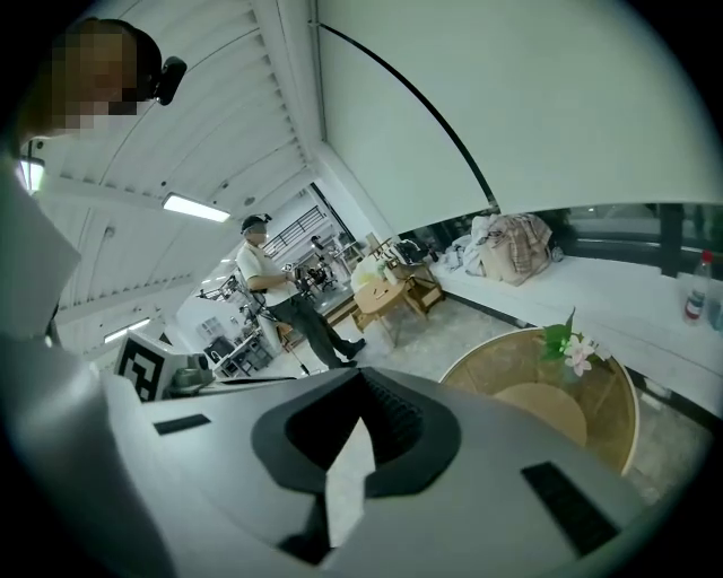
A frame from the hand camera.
Pixel (360, 443) has a depth from the camera of 0.90 m.
From the viewpoint of this photo, pixel (465, 377) is 0.56 m away.
The z-distance from the camera to pixel (516, 300) is 0.77 m.
The distance from the camera to pixel (226, 244) is 3.06 m.
